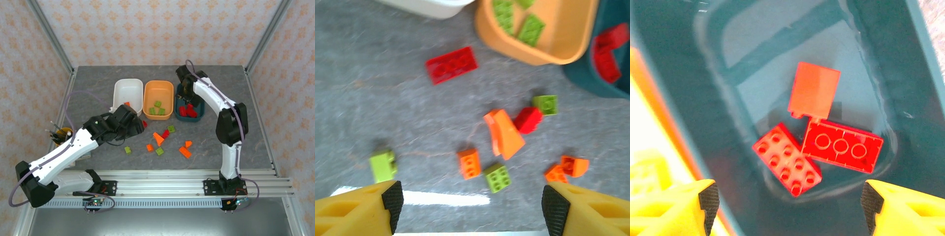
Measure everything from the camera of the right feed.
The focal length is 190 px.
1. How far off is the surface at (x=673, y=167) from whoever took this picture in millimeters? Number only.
208
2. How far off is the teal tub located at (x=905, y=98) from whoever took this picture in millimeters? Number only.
143
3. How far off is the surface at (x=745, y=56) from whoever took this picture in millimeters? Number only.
181
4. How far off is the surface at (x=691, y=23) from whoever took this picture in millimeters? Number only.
171
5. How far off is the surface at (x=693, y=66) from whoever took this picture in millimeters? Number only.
165
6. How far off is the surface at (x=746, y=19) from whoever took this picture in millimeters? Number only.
176
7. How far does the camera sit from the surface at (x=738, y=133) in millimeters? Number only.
189
